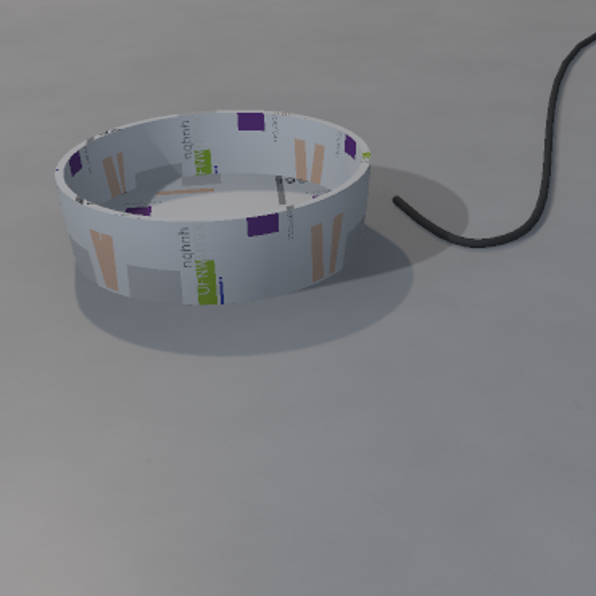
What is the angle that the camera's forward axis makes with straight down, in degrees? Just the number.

64

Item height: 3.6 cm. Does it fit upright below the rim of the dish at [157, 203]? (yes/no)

no

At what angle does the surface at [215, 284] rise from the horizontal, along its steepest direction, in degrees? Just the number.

82

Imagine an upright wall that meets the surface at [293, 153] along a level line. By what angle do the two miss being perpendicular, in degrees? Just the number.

83

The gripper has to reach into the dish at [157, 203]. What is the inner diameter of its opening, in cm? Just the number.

9.9

